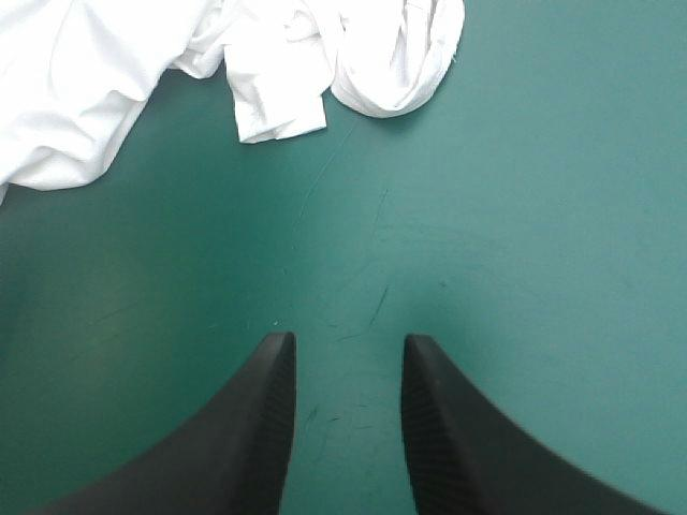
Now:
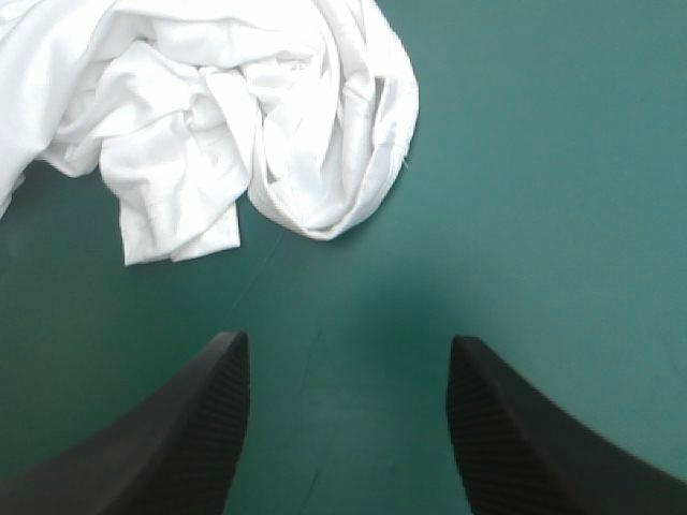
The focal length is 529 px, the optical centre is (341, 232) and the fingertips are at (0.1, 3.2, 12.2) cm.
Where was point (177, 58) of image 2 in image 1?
out of view
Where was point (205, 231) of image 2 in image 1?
[300, 115]
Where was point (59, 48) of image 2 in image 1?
out of view
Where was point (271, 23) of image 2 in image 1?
out of view
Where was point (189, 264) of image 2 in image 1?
[287, 142]
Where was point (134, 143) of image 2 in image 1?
[249, 47]
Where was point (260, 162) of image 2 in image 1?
[342, 60]
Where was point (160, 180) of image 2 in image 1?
[267, 76]
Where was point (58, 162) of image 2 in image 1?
[188, 68]
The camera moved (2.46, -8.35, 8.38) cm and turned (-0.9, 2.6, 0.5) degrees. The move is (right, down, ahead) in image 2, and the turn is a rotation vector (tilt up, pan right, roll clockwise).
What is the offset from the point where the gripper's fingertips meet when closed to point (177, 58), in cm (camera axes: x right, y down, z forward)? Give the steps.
Match in image 1: out of view, so can't triangulate
Estimated depth ~ 27.9 cm
Right of the camera = (x - centre x) * depth / focal length = (177 - 341) * 27.9 / 529 = -8.6 cm
Down from the camera = (y - centre y) * depth / focal length = (58 - 232) * 27.9 / 529 = -9.2 cm
Offset = (right, down, depth) - fingertips = (-8.6, -9.2, 27.9) - (0.1, 3.2, 12.2) = (-8.7, -12.4, 15.7) cm
Would closing now pinch that exact spot? no
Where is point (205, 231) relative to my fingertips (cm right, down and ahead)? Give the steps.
Match in image 1: (300, 115)
Lens distortion: small
With the camera's turn undone = (300, 115) rotated by (0.9, -2.6, -0.5) degrees = (274, 106)
Shift in y = 106 - 231 = -125 px
Pixels from centre = 106 - 232 = -126 px
Depth = (focal length * move down - pixels from centre * move ahead) / shift = (529 * (-8.35) - (-126) * 8.38) / (-125) = (-4417.15 - (-1055.88)) / (-125) = -3361.27 / (-125) = 26.9 cm
Right of the camera = (x - centre x) * depth / focal length = (205 - 341) * 26.9 / 529 = -6.9 cm
Down from the camera = (y - centre y) * depth / focal length = (231 - 232) * 26.9 / 529 = -0.1 cm
Offset = (right, down, depth) - fingertips = (-6.9, -0.1, 26.9) - (0.1, 3.2, 12.2) = (-7.0, -3.3, 14.7) cm
Would closing now pinch that exact spot? no
